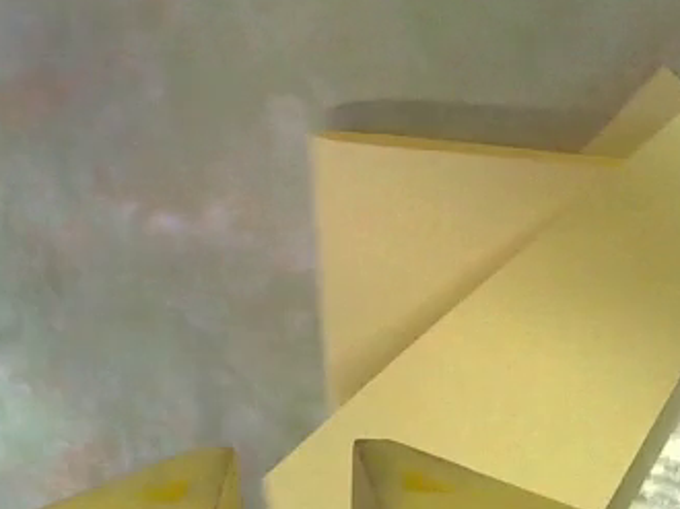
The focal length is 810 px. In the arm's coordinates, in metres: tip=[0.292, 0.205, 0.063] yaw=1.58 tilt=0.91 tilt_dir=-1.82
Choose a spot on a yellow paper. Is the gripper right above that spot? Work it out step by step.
Yellow paper: at (542, 382)
Going straight down, the gripper lands at: (523, 364)
Offset right in the picture: about 0.003 m
Offset up in the picture: about -0.002 m
Picture right, in the arm's axes = (cos(yaw), sin(yaw)) = (cos(1.58), sin(1.58)) = (-0.009, 1.000)
Picture up, in the arm's axes = (-sin(yaw), cos(yaw)) = (-1.000, -0.009)
Move = offset right * picture right + offset up * picture up = 0.003 * (-0.009, 1.000) + (-0.002) * (-1.000, -0.009) = (0.002, 0.003) m
Target = tip + move = (0.292, 0.205) + (0.002, 0.003) = (0.294, 0.208) m
Length of the move = sqrt(0.002^2 + 0.003^2) = 0.004 m
Lined up (within 0.02 m)? 0.004 < 0.02, so yes
